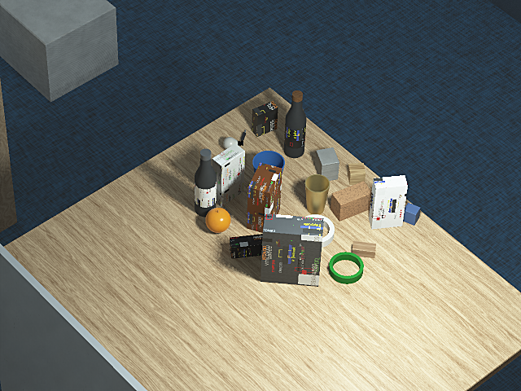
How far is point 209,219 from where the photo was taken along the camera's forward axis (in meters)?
4.74

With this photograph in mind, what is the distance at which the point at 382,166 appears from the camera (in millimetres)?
6248

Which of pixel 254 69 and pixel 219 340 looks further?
pixel 254 69

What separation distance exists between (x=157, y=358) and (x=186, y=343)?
91 millimetres

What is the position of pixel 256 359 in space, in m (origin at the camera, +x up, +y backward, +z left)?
(-0.428, -4.491, 0.010)

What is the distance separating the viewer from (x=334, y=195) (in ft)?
15.71

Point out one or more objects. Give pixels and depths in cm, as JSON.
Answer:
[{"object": "box", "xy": [264, 119], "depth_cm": 499.0}]

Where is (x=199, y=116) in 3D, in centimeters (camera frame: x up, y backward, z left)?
(29.2, -639.2, 22.5)

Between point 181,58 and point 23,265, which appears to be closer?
point 23,265

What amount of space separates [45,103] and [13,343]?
5.680 ft

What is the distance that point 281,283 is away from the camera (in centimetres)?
466.1

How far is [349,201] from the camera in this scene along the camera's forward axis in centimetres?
477.6

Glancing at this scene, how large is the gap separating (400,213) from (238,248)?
46.5cm

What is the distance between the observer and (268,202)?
4680 millimetres

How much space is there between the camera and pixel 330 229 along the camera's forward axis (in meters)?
4.77

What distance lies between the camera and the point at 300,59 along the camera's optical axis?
6.61m

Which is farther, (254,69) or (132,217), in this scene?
(254,69)

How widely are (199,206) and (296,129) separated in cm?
36.2
